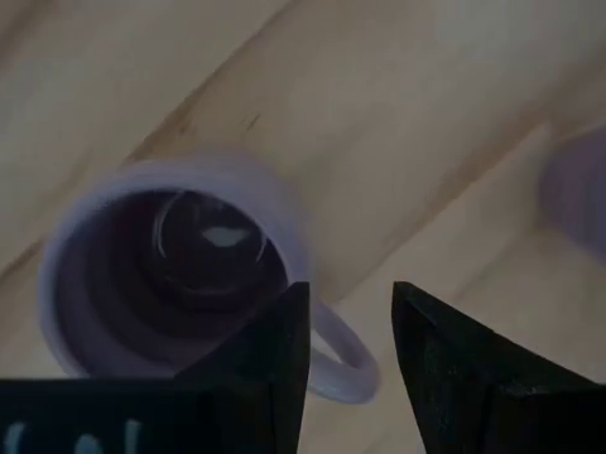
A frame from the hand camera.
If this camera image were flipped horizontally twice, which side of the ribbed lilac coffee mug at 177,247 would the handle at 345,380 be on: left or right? Right
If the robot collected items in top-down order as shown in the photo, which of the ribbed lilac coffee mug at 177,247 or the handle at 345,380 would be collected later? The handle
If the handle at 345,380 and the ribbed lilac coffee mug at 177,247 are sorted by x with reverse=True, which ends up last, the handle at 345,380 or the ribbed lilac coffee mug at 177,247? The ribbed lilac coffee mug
